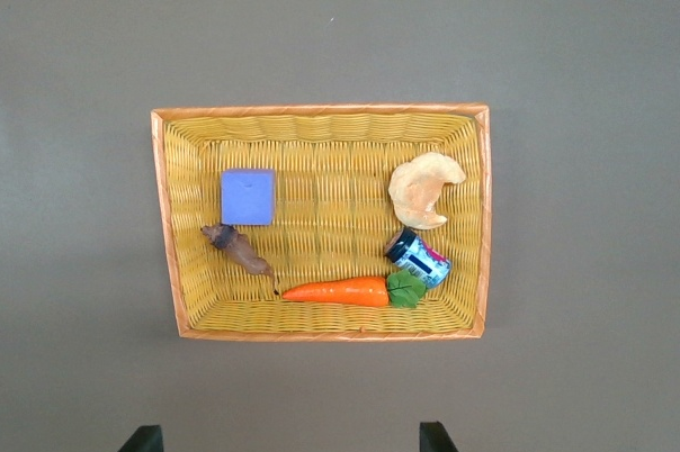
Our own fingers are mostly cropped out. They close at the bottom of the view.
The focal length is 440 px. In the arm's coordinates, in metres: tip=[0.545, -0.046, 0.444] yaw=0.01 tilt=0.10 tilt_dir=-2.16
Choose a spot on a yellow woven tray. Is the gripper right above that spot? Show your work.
Yellow woven tray: pixel (333, 156)
Going straight down, the gripper lands at: (329, 251)
Error right in the picture ≈ 0.006 m
Error up in the picture ≈ 0.124 m
Picture right, in the arm's axes = (cos(yaw), sin(yaw)) = (cos(0.01), sin(0.01)) = (1.000, 0.010)
Picture up, in the arm's axes = (-sin(yaw), cos(yaw)) = (-0.010, 1.000)
Move = error right × picture right + error up × picture up = 0.006 × (1.000, 0.010) + 0.124 × (-0.010, 1.000) = (0.005, 0.124) m
New position = tip + move = (0.545, -0.046) + (0.005, 0.124) = (0.550, 0.078) m
Distance to move = √(0.005² + 0.124²) = 0.124 m
Lined up (within 0.02 m)? 0.124 ≥ 0.02, so no
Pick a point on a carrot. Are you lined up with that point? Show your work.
Carrot: pixel (358, 291)
Going straight down, the gripper lands at: (329, 251)
Error right in the picture ≈ 0.039 m
Error up in the picture ≈ -0.048 m
Picture right, in the arm's axes = (cos(yaw), sin(yaw)) = (cos(0.01), sin(0.01)) = (1.000, 0.010)
Picture up, in the arm's axes = (-sin(yaw), cos(yaw)) = (-0.010, 1.000)
Move = error right × picture right + error up × picture up = 0.039 × (1.000, 0.010) + (-0.048) × (-0.010, 1.000) = (0.039, -0.048) m
New position = tip + move = (0.545, -0.046) + (0.039, -0.048) = (0.584, -0.094) m
Distance to move = √(0.039² + (-0.048)²) = 0.062 m
Lined up (within 0.02 m)? 0.062 ≥ 0.02, so no
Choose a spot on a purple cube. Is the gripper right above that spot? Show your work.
Purple cube: pixel (248, 188)
Going straight down, the gripper lands at: (329, 251)
Error right in the picture ≈ -0.094 m
Error up in the picture ≈ 0.086 m
Picture right, in the arm's axes = (cos(yaw), sin(yaw)) = (cos(0.01), sin(0.01)) = (1.000, 0.010)
Picture up, in the arm's axes = (-sin(yaw), cos(yaw)) = (-0.010, 1.000)
Move = error right × picture right + error up × picture up = -0.094 × (1.000, 0.010) + 0.086 × (-0.010, 1.000) = (-0.095, 0.085) m
New position = tip + move = (0.545, -0.046) + (-0.095, 0.085) = (0.450, 0.039) m
Distance to move = √((-0.095)² + 0.085²) = 0.127 m
Lined up (within 0.02 m)? 0.127 ≥ 0.02, so no
